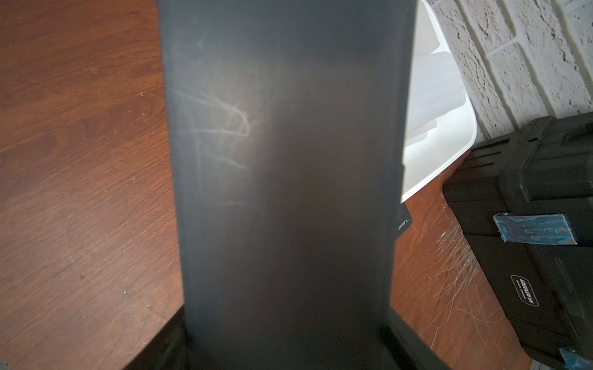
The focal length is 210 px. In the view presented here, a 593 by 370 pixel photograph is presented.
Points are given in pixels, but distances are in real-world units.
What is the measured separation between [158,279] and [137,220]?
0.059 m

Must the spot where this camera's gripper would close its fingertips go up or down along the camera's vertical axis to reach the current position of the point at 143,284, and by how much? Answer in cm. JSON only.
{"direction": "down", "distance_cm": 4.3}

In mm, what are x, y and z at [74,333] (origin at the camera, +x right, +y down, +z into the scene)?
(-185, 124, 181)

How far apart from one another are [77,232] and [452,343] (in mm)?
553

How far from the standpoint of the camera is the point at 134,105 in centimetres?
22.0

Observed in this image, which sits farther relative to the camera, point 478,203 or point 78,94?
point 478,203

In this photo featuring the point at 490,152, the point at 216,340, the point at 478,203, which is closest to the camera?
the point at 216,340

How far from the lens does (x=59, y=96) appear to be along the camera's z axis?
0.197 m

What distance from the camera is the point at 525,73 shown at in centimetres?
36.3

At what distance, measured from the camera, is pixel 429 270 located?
0.358 meters

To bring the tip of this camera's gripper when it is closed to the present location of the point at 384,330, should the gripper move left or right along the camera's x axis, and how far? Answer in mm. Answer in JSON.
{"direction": "right", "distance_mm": 29}

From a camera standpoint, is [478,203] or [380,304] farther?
[478,203]

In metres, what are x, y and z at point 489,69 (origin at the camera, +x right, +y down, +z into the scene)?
(0.387, -0.198, 0.393)

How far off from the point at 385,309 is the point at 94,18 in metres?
0.339

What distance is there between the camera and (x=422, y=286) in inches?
13.66

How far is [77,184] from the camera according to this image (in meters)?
0.195

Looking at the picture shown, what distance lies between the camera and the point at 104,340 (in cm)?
18.8

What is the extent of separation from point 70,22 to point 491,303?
0.755 m

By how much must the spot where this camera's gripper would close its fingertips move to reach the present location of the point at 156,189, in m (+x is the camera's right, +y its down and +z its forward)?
(-0.136, -0.043, 0.123)

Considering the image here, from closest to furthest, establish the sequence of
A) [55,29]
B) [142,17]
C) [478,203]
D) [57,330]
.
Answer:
1. [57,330]
2. [55,29]
3. [142,17]
4. [478,203]

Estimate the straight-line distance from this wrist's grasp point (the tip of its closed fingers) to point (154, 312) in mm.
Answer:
182

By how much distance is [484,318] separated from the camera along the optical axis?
1.307 ft

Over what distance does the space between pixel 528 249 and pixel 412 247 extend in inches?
6.23

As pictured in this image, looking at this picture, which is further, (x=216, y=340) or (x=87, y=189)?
(x=87, y=189)

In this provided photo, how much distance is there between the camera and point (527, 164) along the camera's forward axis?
29.5 centimetres

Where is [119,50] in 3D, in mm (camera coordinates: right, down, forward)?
(-178, -131, 221)

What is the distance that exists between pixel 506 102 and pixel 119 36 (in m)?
0.629
